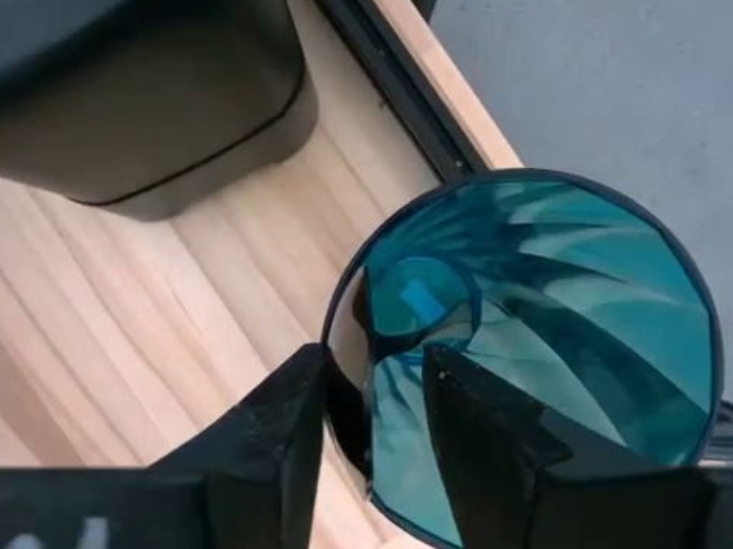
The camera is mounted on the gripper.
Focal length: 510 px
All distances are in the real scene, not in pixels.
Going straight from point (274, 377) to point (143, 355) covers 220 millimeters.
Seen from the camera, point (531, 473) lies at a depth of 62 millimeters.
In camera coordinates, point (30, 87) has a depth of 118 millimeters.
How much farther point (732, 257) is than point (274, 377) from the camera: 1011 millimeters.
Of point (165, 302) and point (721, 143), the one in front from the camera's view is point (165, 302).
A string stretched from point (30, 87) to point (165, 302) would measure 171 millimeters.
